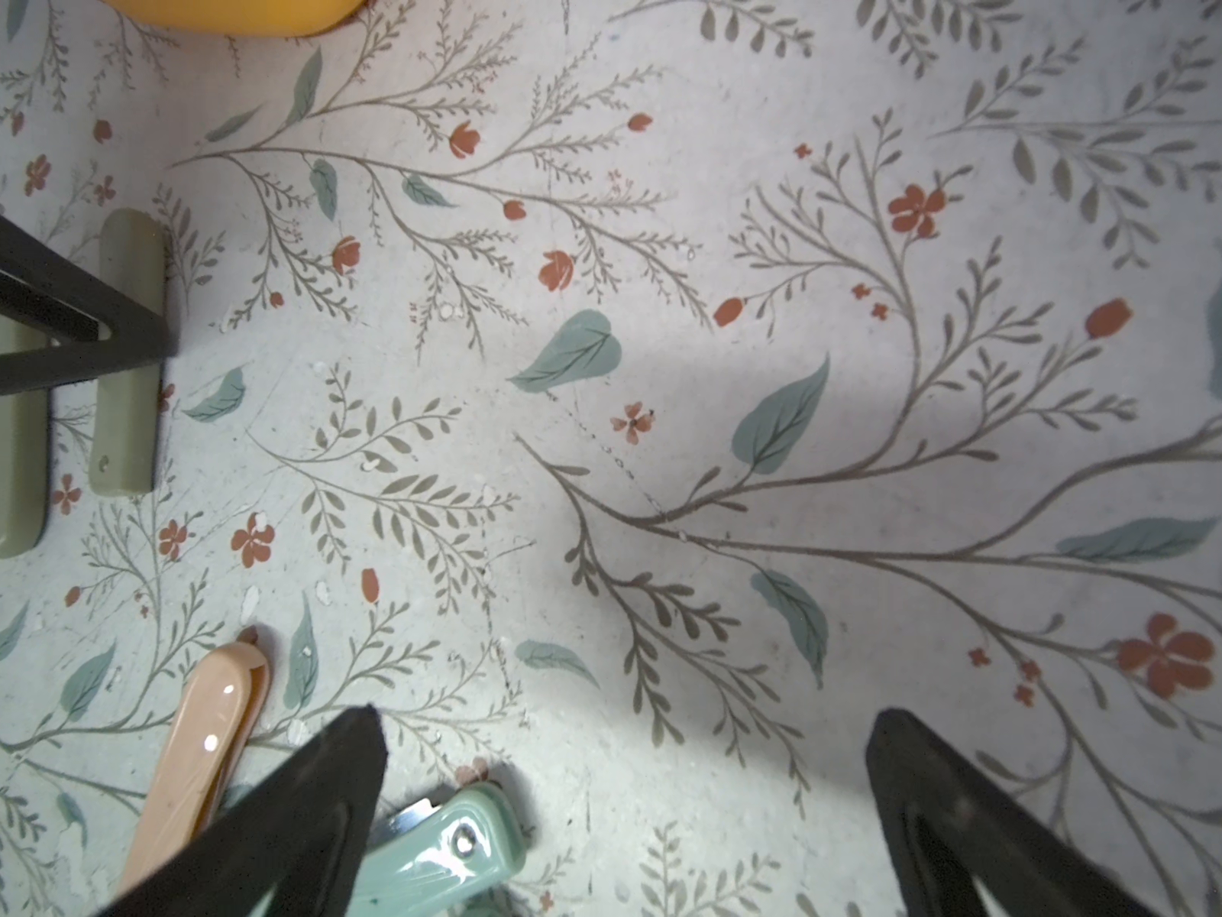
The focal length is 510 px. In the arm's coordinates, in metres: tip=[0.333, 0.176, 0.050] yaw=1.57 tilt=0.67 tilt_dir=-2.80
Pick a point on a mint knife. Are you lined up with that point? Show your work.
Mint knife: at (447, 840)
Going straight down, the gripper lands at: (668, 686)
Offset right in the picture: about -0.057 m
Offset up in the picture: about -0.037 m
Picture right, in the arm's axes = (cos(yaw), sin(yaw)) = (cos(1.57), sin(1.57)) = (0.001, 1.000)
Picture up, in the arm's axes = (-sin(yaw), cos(yaw)) = (-1.000, 0.001)
Move = offset right * picture right + offset up * picture up = -0.057 * (0.001, 1.000) + (-0.037) * (-1.000, 0.001) = (0.037, -0.057) m
Target = tip + move = (0.333, 0.176) + (0.037, -0.057) = (0.370, 0.119) m
Length of the move = sqrt(0.037^2 + (-0.057)^2) = 0.068 m
Lined up (within 0.02 m)? 0.068 >= 0.02, so no
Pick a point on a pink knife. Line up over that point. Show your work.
Pink knife: at (200, 738)
Going straight down, the gripper lands at: (668, 686)
Offset right in the picture: about -0.142 m
Offset up in the picture: about -0.022 m
Picture right, in the arm's axes = (cos(yaw), sin(yaw)) = (cos(1.57), sin(1.57)) = (0.001, 1.000)
Picture up, in the arm's axes = (-sin(yaw), cos(yaw)) = (-1.000, 0.001)
Move = offset right * picture right + offset up * picture up = -0.142 * (0.001, 1.000) + (-0.022) * (-1.000, 0.001) = (0.022, -0.142) m
Target = tip + move = (0.333, 0.176) + (0.022, -0.142) = (0.355, 0.034) m
Length of the move = sqrt(0.022^2 + (-0.142)^2) = 0.144 m
Lined up before the move (within 0.02 m)? 0.144 >= 0.02, so no
